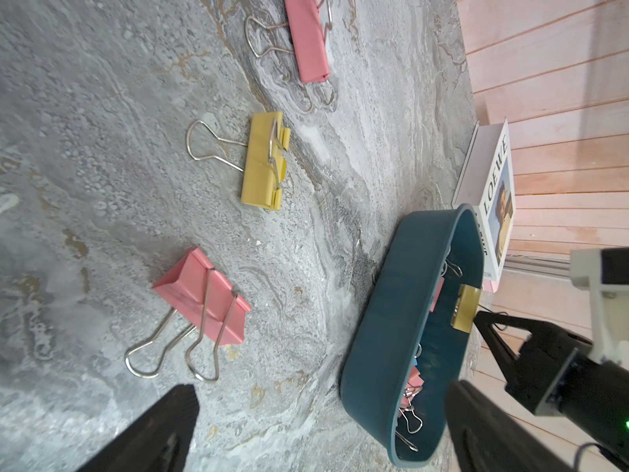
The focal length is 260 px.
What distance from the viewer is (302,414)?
219mm

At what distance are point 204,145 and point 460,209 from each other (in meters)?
0.223

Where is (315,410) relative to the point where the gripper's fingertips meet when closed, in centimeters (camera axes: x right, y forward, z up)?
(-0.2, 13.6, -9.1)

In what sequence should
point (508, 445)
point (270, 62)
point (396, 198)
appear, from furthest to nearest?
point (396, 198)
point (270, 62)
point (508, 445)

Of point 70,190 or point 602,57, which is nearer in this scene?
point 70,190

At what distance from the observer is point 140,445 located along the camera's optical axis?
0.221 feet

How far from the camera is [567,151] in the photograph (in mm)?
483

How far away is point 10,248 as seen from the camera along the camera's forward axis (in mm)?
99

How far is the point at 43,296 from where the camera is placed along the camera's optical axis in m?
0.105

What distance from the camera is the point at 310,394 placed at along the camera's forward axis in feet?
0.733

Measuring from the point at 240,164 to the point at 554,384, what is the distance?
28.1 cm

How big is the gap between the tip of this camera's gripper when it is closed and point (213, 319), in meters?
0.068

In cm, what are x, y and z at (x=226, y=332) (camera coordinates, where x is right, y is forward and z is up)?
(-4.6, 14.1, -4.8)

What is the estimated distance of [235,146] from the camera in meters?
0.156

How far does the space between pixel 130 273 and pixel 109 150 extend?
0.170ft

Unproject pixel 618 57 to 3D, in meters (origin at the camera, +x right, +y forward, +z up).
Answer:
(0.416, 0.357, 0.228)

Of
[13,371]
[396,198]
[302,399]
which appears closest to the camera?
[13,371]

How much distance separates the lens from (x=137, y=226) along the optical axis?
12.6 centimetres

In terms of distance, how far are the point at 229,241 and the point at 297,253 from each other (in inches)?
2.16

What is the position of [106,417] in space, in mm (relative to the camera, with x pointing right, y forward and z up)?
(-96, 123, -79)

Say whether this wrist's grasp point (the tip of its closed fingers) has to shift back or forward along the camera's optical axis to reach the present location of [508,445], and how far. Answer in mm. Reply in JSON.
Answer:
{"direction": "back", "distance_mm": 31}

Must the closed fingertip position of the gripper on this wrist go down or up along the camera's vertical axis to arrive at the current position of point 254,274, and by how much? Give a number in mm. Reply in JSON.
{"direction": "up", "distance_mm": 29}

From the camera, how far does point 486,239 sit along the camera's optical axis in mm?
450

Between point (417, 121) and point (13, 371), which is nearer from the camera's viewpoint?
point (13, 371)

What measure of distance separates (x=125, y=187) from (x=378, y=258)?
22.4cm

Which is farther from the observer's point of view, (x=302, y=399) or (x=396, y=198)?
(x=396, y=198)

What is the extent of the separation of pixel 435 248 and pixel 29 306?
0.258 m
